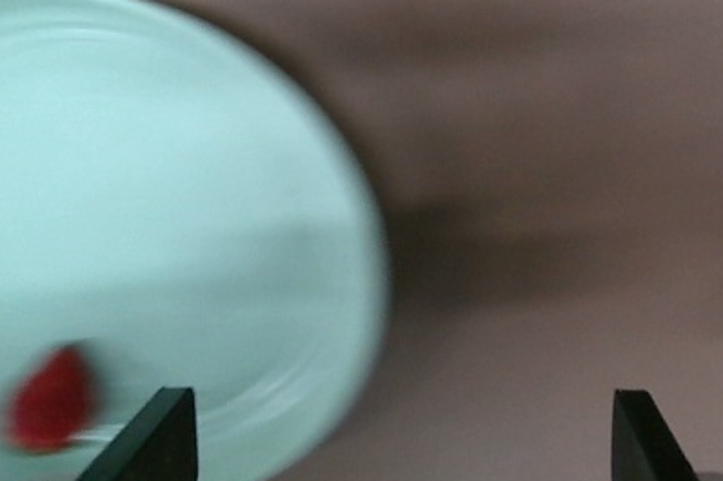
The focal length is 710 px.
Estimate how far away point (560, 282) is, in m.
0.27
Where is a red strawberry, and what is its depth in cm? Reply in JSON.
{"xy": [55, 402], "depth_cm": 25.5}
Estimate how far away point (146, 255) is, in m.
0.26
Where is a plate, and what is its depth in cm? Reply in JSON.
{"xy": [95, 175], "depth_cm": 24.6}
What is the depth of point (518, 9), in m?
0.24
